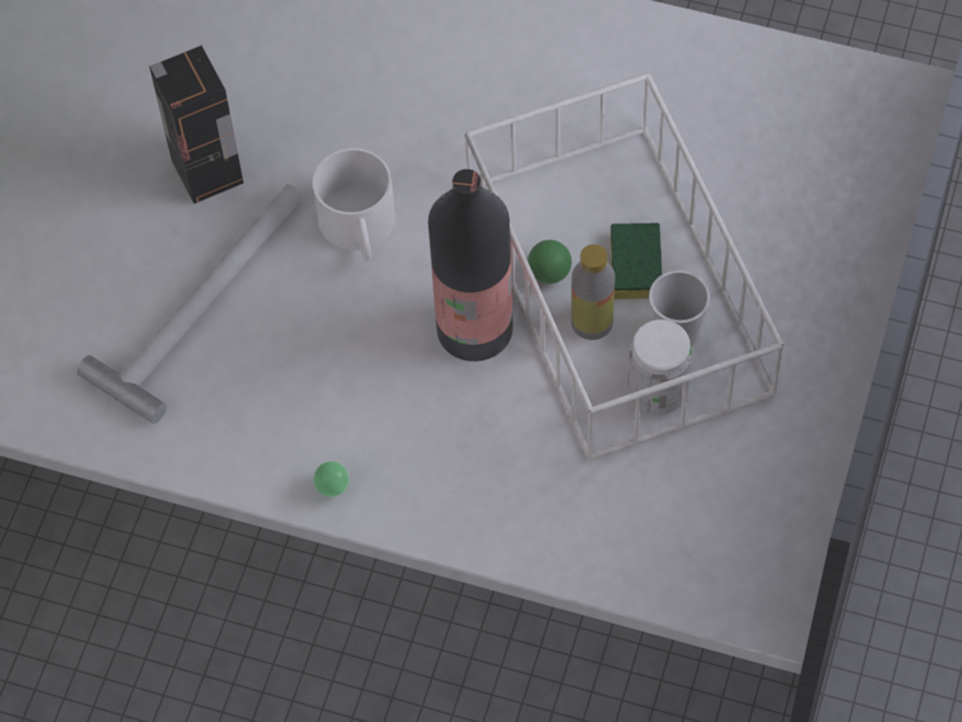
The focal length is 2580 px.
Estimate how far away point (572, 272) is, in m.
2.878
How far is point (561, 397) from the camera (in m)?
2.912
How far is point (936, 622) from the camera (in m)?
3.631
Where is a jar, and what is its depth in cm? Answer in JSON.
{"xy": [659, 364], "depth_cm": 281.7}
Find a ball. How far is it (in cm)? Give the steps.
Pixel: (550, 261)
Opposite edges: (540, 241), (560, 280)
Size in the image = sqrt((560 - 540)**2 + (280 - 241)**2) = 44 px
True size ~ 5.0 cm
Depth = focal length * true size / size in the image = 2580 * 5.0 / 44 = 293.2 cm
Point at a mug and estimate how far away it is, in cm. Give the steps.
Pixel: (354, 200)
Opposite edges: (348, 148), (359, 249)
Size in the image = sqrt((359 - 348)**2 + (249 - 148)**2) = 102 px
True size ~ 11.8 cm
Depth = focal length * true size / size in the image = 2580 * 11.8 / 102 = 298.5 cm
